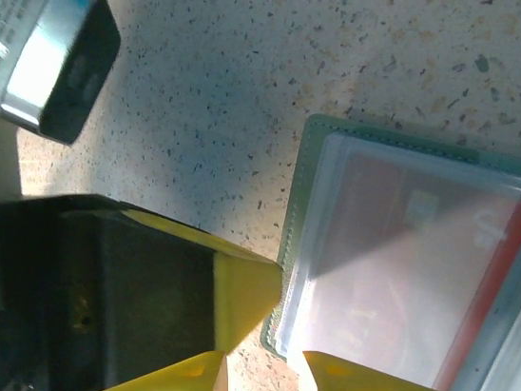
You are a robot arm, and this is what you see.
For someone standing behind the camera and looking the same way, is the card holder at pixel (399,284) to their right or left?
right
Panning which way, right or left, would bring the red credit card at pixel (496,276) through the centre of the view before it exits?
right
